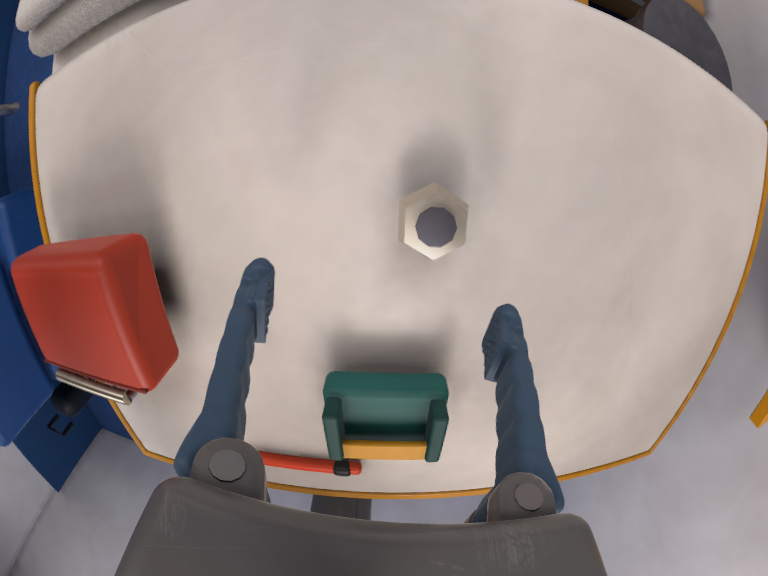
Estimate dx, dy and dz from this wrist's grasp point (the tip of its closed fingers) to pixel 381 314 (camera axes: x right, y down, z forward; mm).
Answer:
(-2, 15, 117)

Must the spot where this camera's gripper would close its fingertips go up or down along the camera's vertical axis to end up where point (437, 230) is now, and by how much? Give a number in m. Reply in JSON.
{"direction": "up", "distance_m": 0.048}

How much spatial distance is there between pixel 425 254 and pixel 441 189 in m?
0.05

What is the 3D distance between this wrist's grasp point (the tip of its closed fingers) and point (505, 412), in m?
0.09

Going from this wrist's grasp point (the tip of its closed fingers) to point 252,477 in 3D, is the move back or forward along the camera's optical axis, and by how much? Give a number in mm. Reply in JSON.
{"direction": "back", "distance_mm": 119}

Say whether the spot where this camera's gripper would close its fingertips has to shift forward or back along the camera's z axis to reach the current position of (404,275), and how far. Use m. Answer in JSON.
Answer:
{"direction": "forward", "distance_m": 0.100}

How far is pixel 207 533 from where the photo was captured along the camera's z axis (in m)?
0.04

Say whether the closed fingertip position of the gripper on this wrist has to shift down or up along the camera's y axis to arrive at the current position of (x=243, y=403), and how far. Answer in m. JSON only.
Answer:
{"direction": "down", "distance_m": 0.028}

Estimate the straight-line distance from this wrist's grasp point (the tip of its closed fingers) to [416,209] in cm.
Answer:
6.8

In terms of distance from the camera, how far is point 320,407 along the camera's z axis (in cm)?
35.1

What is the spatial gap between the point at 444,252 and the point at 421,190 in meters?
0.04

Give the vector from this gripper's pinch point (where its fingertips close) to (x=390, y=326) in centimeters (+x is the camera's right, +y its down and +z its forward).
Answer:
(0.6, 2.7, 12.3)

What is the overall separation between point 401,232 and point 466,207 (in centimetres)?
4.8

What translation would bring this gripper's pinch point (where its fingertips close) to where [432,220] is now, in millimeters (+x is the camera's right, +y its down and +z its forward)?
(32, -54, 22)

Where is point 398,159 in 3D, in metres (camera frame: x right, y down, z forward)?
(0.011, -0.102, 0.233)

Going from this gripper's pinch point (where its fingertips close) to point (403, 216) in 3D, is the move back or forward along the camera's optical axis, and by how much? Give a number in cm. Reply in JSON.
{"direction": "forward", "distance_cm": 3.1}

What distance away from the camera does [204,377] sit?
0.34m

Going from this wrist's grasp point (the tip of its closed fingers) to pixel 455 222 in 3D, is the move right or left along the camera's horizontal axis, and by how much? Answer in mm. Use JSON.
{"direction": "right", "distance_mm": 47}

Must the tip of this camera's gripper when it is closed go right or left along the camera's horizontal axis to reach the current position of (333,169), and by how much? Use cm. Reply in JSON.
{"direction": "left", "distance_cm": 4.1}

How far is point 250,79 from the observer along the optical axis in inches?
7.94
